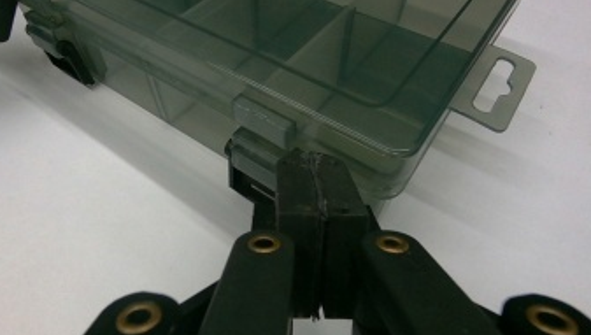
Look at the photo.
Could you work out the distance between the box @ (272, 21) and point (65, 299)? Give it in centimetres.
Approximately 14.3 cm.
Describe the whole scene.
A translucent grey-green plastic box with inner dividers sits on a plain white surface, with latches along its front and a hanging tab at one end. In the foreground, a black gripper with brass-coloured pivots has its jaws together near one of the latches.
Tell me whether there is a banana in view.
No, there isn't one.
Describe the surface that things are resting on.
It is a plain, smooth white surface.
